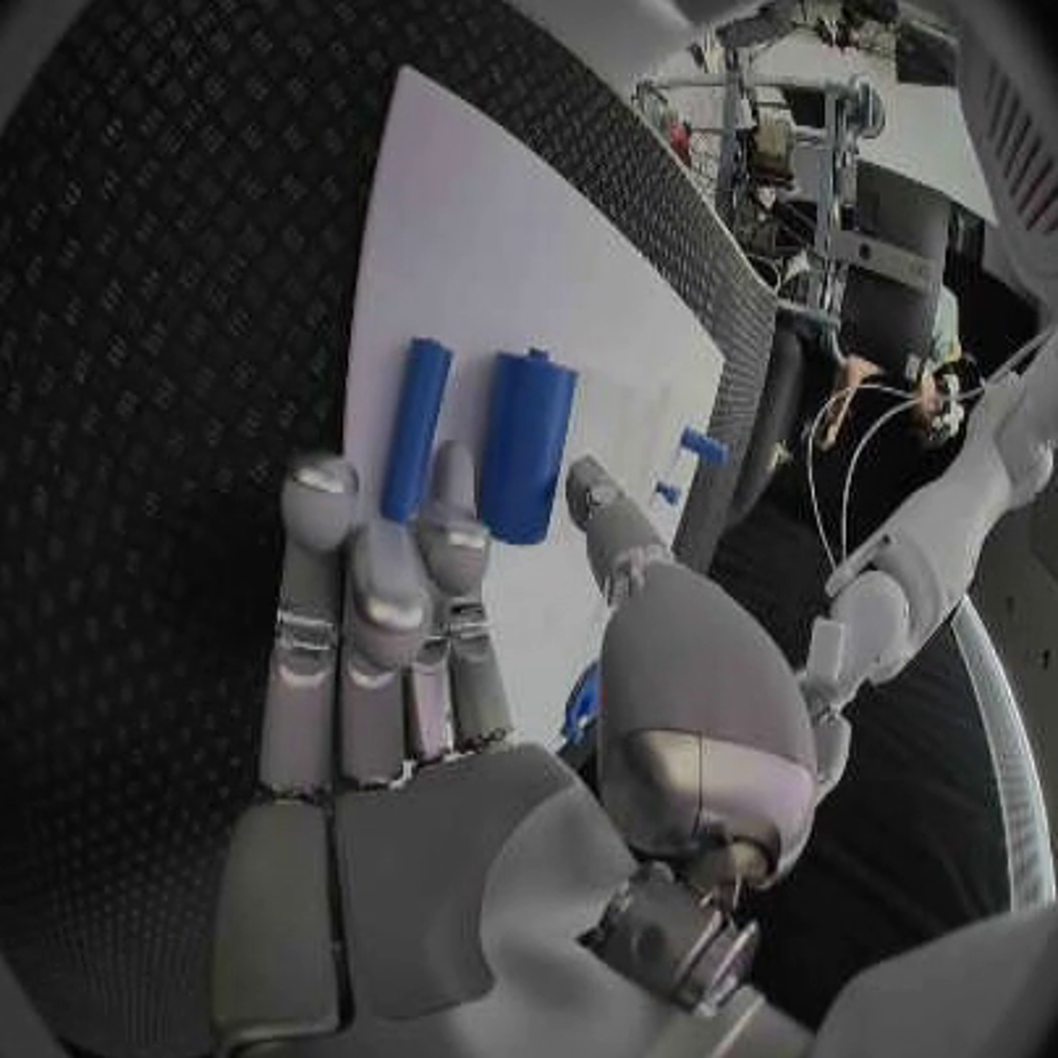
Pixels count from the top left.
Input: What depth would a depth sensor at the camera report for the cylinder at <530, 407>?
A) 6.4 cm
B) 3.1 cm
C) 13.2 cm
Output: C) 13.2 cm
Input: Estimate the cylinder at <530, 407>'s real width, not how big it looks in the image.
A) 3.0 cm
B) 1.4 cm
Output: A) 3.0 cm
